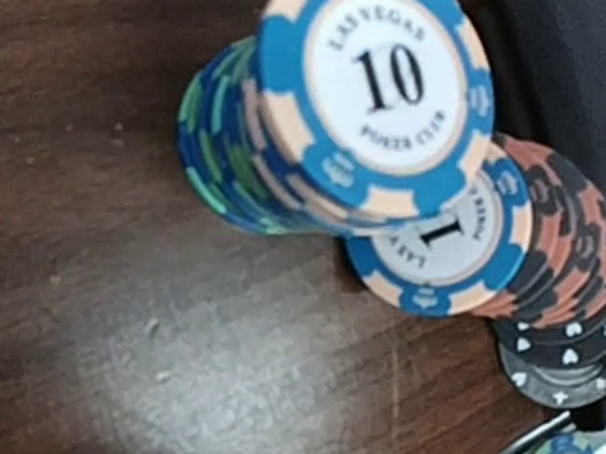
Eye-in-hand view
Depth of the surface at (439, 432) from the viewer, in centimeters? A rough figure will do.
It's roughly 15cm from the lens.

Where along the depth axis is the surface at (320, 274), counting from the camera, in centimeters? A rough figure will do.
It's 14cm away.

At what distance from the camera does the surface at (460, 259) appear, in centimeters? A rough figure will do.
About 13cm from the camera.

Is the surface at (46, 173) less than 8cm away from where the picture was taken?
nope

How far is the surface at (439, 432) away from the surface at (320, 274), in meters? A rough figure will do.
Estimated: 0.05m.

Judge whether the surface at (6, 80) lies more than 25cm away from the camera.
nope

